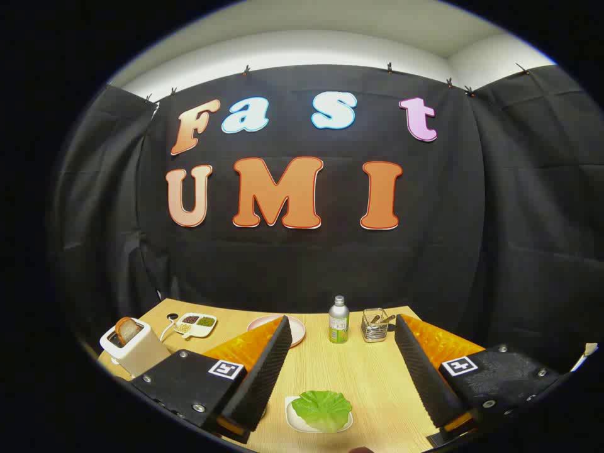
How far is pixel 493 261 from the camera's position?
60.5cm

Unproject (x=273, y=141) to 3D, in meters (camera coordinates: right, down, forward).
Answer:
(-0.141, -0.425, 0.833)

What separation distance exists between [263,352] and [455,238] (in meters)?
0.968

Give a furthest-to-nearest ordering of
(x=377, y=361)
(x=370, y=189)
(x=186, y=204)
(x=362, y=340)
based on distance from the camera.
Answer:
(x=186, y=204) > (x=370, y=189) > (x=362, y=340) > (x=377, y=361)

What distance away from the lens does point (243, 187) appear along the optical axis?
858 mm

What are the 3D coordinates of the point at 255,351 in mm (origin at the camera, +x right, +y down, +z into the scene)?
(-30, 77, 92)

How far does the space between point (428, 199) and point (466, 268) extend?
43.6 centimetres

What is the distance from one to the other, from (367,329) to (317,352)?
0.180m

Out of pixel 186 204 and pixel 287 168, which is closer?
pixel 287 168

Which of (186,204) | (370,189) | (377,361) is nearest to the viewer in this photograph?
(377,361)

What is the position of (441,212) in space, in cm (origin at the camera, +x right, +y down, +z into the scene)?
(61.6, -7.7, 77.0)

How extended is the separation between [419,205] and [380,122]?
1.558 ft

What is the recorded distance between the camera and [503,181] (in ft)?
1.838

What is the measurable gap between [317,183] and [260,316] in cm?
67.2

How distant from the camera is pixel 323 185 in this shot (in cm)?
82.1

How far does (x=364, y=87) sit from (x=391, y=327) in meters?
1.237

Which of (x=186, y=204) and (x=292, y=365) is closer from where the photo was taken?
(x=292, y=365)

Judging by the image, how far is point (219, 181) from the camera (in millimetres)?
876

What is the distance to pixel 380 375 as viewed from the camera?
36.8 centimetres

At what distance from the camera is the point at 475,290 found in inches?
27.18

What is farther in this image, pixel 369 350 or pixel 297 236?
pixel 297 236

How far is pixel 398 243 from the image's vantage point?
31.58 inches

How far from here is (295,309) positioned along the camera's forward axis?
88.3 centimetres
